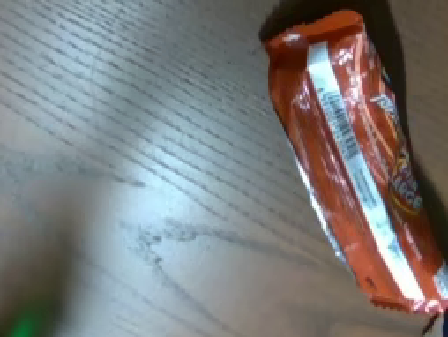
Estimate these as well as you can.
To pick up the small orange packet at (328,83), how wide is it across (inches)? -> Something like 1.8 in.
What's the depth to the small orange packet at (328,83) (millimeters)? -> Looks like 232 mm.
